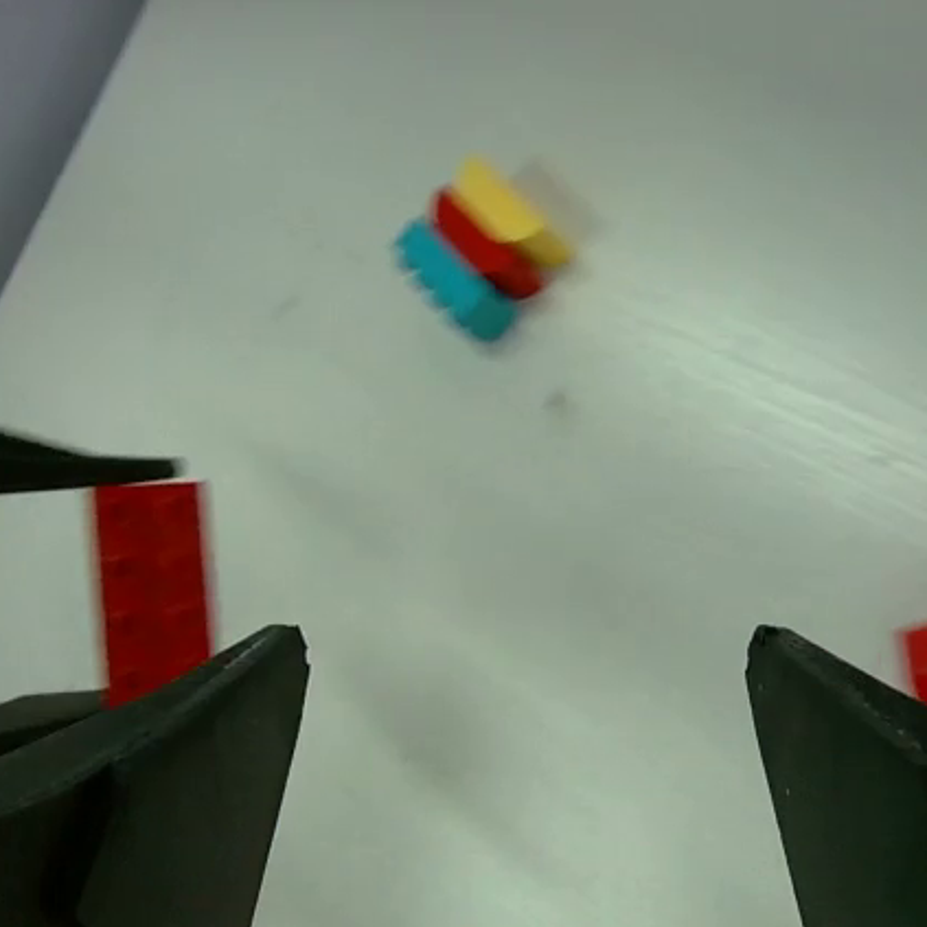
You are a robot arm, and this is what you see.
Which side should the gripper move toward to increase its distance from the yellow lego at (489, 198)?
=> Right.
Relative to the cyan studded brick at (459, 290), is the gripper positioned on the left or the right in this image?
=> Right.
